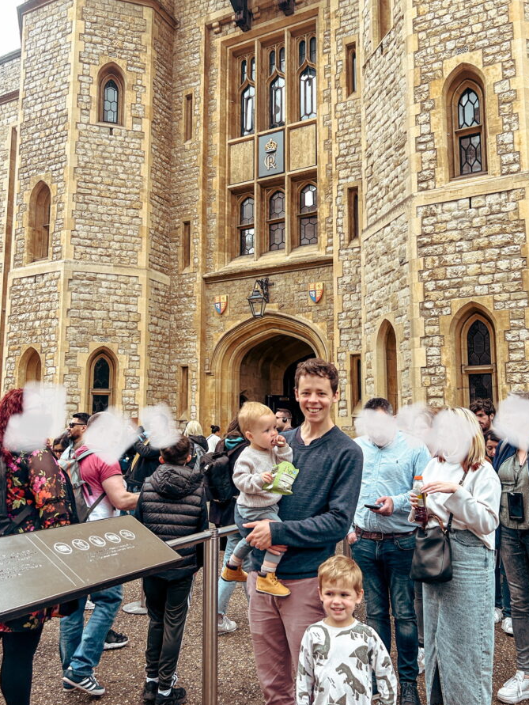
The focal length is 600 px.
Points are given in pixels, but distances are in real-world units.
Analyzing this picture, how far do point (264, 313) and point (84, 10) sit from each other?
766 centimetres

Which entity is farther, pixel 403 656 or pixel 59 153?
pixel 59 153

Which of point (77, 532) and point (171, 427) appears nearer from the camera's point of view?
point (77, 532)

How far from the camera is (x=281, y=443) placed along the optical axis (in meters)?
2.57

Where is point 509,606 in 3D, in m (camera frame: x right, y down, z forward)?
(2.03, 2.10, 4.91)

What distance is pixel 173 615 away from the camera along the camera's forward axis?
354 cm

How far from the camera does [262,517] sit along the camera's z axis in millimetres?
2494

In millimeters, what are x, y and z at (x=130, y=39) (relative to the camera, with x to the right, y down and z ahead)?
(-2949, -6915, 13373)

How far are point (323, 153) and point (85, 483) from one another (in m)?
9.67

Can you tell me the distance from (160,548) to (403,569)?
1590 millimetres

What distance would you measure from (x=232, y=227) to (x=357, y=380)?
489 cm

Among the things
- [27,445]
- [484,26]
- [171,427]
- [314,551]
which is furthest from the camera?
[484,26]

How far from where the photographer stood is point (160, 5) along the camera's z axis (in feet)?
45.3

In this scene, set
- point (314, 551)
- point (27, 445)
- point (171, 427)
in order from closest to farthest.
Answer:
1. point (314, 551)
2. point (27, 445)
3. point (171, 427)

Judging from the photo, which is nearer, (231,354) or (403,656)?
(403,656)

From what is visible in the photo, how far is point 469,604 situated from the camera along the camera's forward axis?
2.98 m

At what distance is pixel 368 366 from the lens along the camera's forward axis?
9959 millimetres

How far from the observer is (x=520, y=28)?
26.7 ft

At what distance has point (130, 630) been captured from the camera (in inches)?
189

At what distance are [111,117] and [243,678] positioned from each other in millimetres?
12503

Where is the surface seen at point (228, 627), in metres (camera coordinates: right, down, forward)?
(-0.28, 2.20, 4.77)

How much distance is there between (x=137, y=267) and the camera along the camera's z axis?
1292 cm

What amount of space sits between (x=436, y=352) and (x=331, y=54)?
23.5 ft
